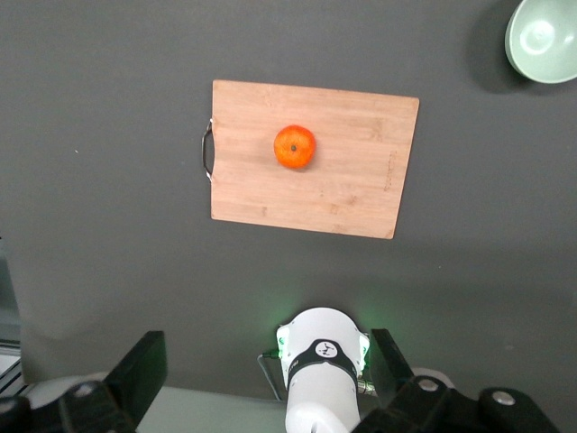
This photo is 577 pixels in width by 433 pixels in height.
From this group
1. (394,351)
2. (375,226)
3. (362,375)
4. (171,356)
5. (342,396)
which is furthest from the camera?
(171,356)

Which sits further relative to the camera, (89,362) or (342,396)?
(89,362)

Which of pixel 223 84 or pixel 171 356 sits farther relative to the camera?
pixel 171 356

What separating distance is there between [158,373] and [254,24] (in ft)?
1.778

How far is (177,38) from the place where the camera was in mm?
556

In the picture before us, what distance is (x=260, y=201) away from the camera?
0.619 metres

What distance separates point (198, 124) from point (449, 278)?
0.527 meters

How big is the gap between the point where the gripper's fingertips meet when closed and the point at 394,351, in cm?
6.2

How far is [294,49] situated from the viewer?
21.53 inches

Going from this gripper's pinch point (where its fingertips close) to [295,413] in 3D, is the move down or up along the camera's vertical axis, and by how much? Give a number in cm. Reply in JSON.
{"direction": "down", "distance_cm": 21.5}

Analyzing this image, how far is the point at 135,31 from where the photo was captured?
557 millimetres

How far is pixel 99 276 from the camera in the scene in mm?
705

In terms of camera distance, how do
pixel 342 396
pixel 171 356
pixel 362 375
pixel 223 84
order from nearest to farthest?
pixel 342 396 → pixel 223 84 → pixel 362 375 → pixel 171 356

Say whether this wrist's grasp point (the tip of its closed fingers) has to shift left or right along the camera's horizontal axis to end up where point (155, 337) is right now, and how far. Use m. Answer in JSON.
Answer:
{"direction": "left", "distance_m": 0.045}

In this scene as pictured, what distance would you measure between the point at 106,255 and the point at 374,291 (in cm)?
52.9

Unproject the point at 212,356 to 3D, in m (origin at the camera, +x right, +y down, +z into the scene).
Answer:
(-0.168, 0.291, 0.743)

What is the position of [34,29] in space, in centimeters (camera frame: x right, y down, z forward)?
(-42.0, -31.3, 56.9)

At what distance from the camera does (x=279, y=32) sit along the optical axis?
21.31 inches

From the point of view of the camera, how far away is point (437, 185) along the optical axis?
1.944 ft

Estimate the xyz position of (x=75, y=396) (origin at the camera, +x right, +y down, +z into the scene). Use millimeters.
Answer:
(-64, 52, 102)

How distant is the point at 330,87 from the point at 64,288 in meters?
0.663

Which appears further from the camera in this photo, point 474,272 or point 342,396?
point 474,272

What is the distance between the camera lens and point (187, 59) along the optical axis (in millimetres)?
565

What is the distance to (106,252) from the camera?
0.687 metres

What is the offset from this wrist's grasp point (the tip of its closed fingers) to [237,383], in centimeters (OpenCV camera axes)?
(-10.7, 29.5, 59.5)

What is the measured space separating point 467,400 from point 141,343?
117 millimetres

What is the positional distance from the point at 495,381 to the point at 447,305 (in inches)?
8.16
